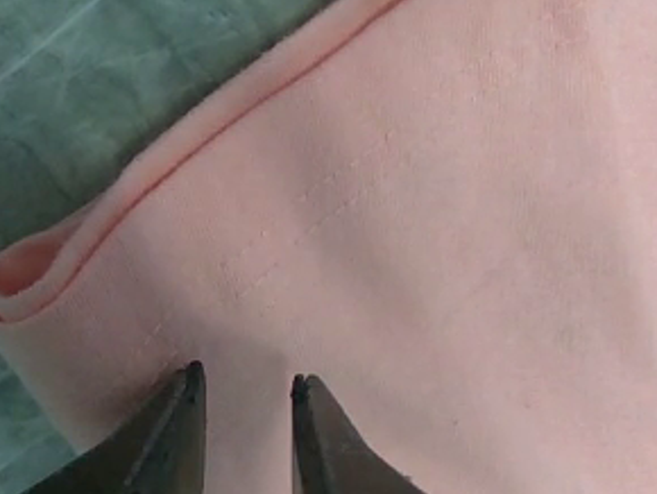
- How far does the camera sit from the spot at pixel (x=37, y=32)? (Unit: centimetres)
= 12.7
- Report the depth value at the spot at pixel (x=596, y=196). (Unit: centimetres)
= 19.0
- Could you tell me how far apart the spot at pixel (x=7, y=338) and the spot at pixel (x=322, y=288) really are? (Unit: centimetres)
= 5.8
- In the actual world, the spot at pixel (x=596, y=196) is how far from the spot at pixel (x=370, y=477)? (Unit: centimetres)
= 11.1
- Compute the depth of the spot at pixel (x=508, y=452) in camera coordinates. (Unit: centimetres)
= 20.7
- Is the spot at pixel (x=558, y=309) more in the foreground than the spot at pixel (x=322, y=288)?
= No
